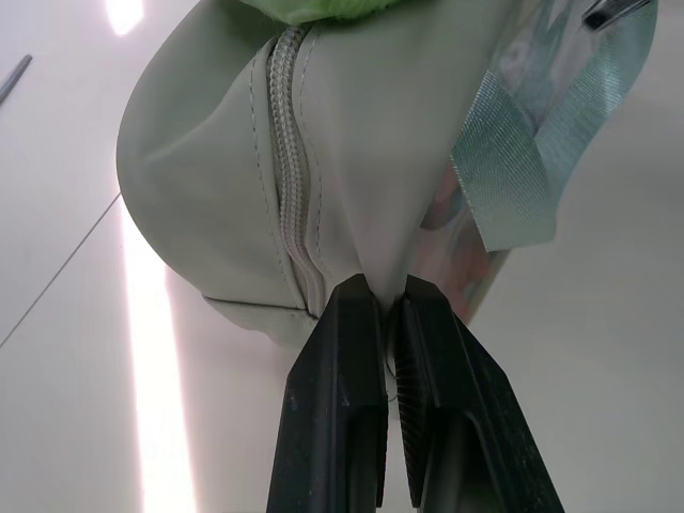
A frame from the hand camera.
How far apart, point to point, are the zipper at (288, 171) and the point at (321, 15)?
33 mm
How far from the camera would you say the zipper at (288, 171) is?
95 mm
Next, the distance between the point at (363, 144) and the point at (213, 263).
68 mm
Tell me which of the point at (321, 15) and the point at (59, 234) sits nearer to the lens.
the point at (321, 15)
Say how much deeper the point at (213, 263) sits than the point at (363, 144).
48 mm
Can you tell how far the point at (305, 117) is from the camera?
87 mm
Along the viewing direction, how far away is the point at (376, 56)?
81 mm
